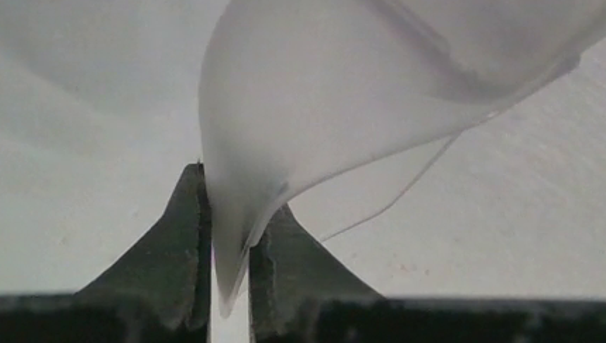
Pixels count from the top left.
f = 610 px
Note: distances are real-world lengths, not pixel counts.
dist point (x=85, y=219) to point (x=147, y=151)	3.7cm
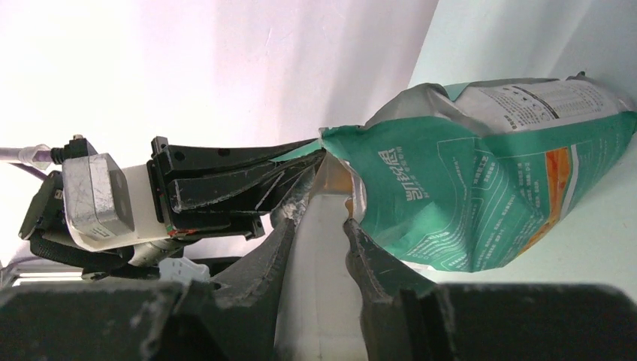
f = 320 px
dist point (x=395, y=193) to point (x=145, y=59)	66.4cm
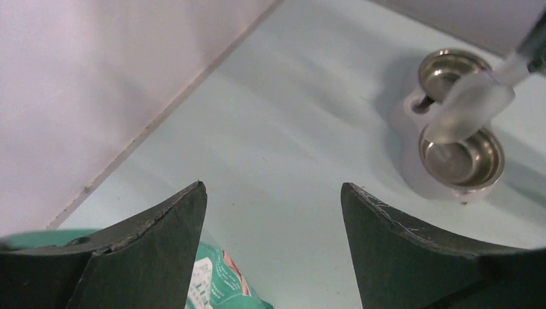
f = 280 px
dist point (x=334, y=123) to point (x=369, y=143)	7.8cm
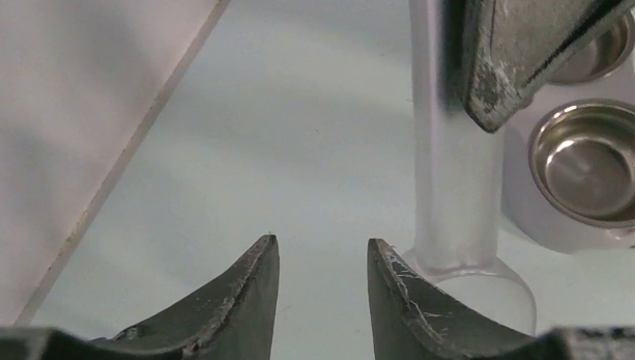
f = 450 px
dist point (x=616, y=62) to point (x=585, y=40)	41.7cm
